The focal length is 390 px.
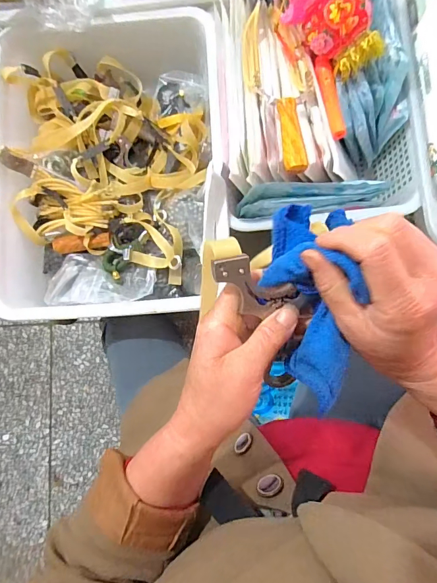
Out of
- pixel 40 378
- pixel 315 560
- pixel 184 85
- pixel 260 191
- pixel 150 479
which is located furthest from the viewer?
pixel 40 378

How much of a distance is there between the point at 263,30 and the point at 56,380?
963 mm

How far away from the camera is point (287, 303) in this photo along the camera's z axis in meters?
0.29

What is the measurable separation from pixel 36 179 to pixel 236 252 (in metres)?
0.47

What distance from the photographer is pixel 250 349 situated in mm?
268

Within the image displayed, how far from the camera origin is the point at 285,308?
11.21 inches

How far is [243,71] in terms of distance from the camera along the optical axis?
54.3 cm

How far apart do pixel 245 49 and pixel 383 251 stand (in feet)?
1.51

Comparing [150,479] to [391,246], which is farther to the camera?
[150,479]

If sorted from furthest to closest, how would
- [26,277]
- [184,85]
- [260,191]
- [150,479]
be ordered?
1. [184,85]
2. [26,277]
3. [260,191]
4. [150,479]

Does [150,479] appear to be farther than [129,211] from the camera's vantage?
No

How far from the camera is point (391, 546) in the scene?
0.690 feet

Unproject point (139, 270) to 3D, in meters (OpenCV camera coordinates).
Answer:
(-0.128, -0.033, 0.628)

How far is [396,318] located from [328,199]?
35.6 cm

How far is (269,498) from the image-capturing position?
1.092 ft

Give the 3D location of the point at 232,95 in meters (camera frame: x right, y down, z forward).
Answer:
(0.019, -0.268, 0.542)

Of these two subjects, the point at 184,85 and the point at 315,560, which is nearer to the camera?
the point at 315,560

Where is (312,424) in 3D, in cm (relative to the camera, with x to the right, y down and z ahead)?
(10.6, 15.1, 43.8)

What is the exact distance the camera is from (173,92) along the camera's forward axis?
2.281ft

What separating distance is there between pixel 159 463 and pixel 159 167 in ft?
1.69

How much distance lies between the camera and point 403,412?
42.8 centimetres

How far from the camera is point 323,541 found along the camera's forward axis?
0.742ft

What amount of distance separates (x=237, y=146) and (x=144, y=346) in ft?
1.11
